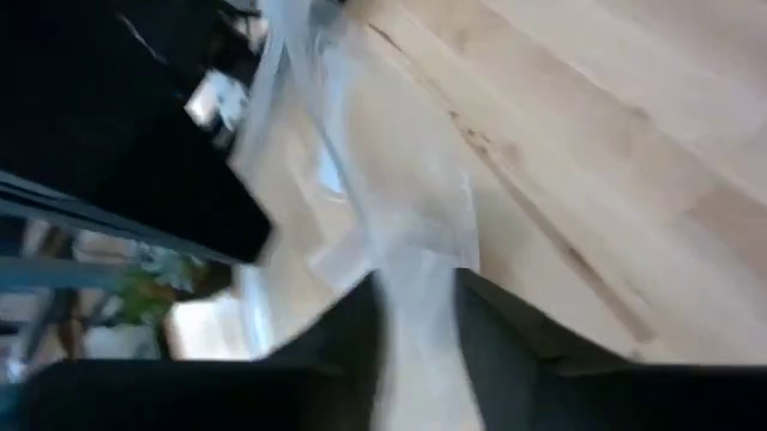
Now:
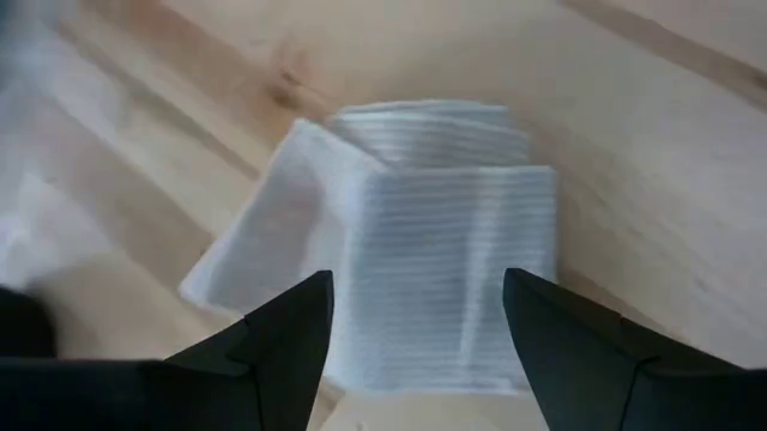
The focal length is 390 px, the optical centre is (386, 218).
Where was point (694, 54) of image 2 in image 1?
[547, 229]
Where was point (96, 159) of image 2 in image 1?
[287, 186]
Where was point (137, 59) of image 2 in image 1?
[321, 145]
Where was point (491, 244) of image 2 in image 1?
[423, 282]
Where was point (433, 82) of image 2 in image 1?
[441, 203]
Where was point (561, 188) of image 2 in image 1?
[478, 271]
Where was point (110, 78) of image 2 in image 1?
[306, 149]
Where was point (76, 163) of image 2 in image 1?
[278, 185]
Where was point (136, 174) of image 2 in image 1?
[303, 200]
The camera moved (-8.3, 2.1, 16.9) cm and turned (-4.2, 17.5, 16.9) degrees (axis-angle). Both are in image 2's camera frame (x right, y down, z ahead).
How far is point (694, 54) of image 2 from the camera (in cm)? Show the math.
In image 1: (547, 229)
Lens distortion: small
Without the rotation = (547, 229) rotated by (4.2, -17.5, -16.9) degrees = (414, 174)
Parallax in x = 414 - 694 = -280 px
Pixels from centre = 414 - 386 = 28 px
Depth = (focal length * move right - pixels from centre * move ahead) / parallax = (390 * (-8.3) - 28 * 16.9) / (-280) = (-3237 - 473.2) / (-280) = -3710.2 / (-280) = 13.3 cm
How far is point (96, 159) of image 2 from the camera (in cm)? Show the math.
In image 1: (287, 186)
Lens distortion: small
Without the rotation = (287, 186) rotated by (4.2, -17.5, -16.9) degrees = (135, 205)
Parallax in y = 205 - 159 = 46 px
Pixels from centre = 205 - 218 = -13 px
Depth = (focal length * move down - pixels from centre * move ahead) / parallax = (390 * 2.1 - (-13) * 16.9) / 46 = (819 - (-219.7)) / 46 = 1038.7 / 46 = 22.6 cm
